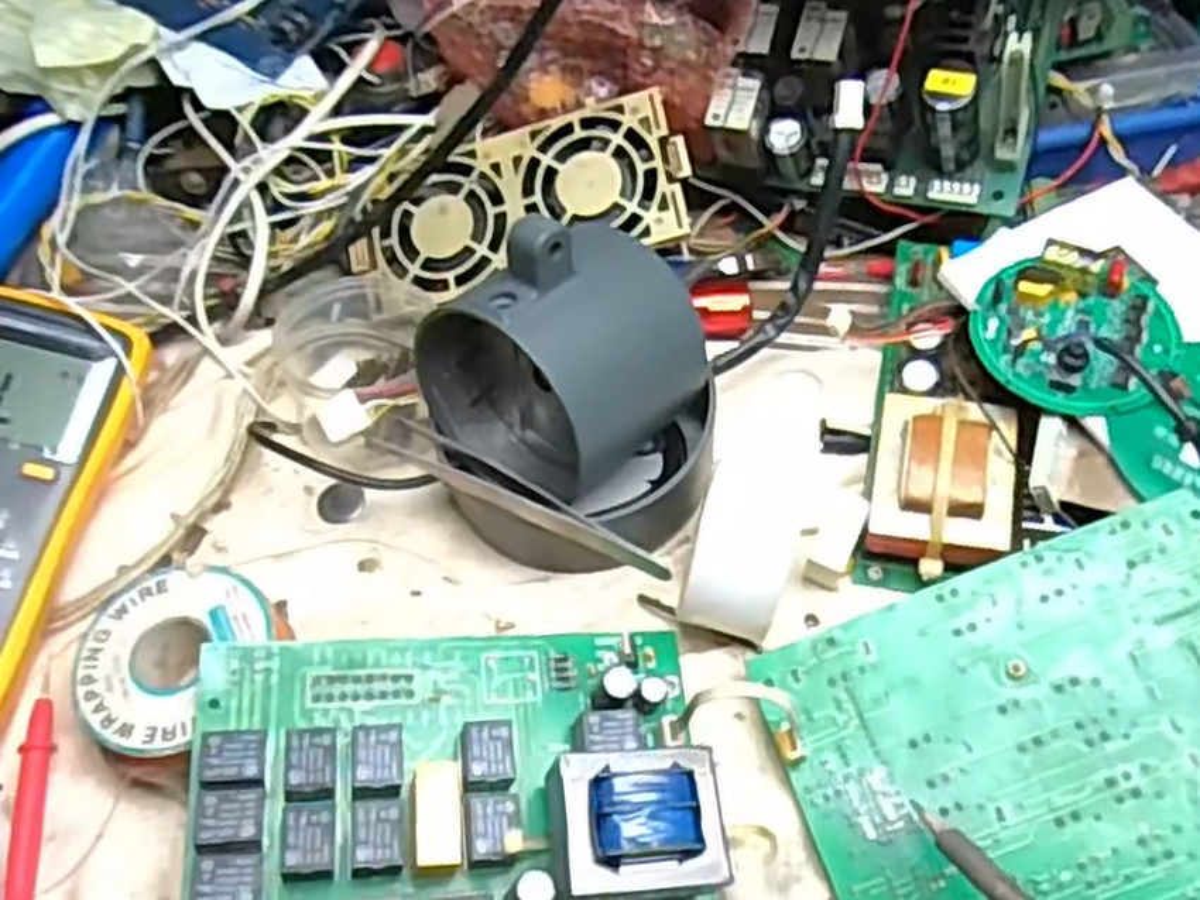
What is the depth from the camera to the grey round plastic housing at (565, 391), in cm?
37.7
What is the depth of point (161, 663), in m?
0.36
